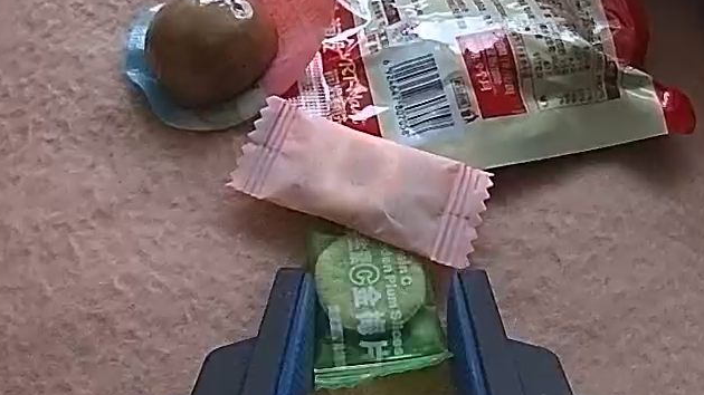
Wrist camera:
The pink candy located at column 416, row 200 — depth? ~13.3 cm
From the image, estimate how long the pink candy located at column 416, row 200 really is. ~4.9 cm
